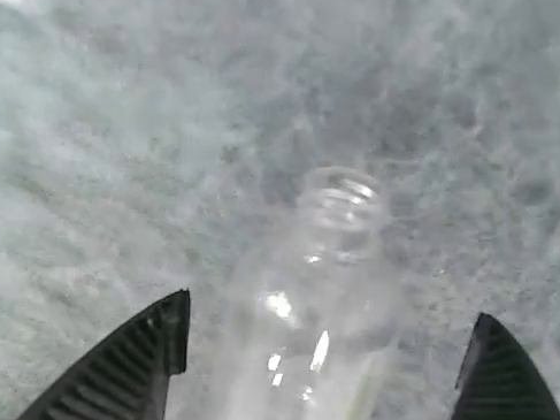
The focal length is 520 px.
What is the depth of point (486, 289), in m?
0.141
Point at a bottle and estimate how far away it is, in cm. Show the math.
Position in the image: (314, 315)
Endpoints: (227, 326), (391, 356)
Size in the image = √((391 − 227)² + (356 − 326)²) = 167 px
Physical size ≈ 5.0 cm
Depth = focal length × physical size / size in the image = 520 × 5.0 / 167 = 15.6 cm
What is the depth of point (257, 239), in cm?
14.2
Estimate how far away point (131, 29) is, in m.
0.121
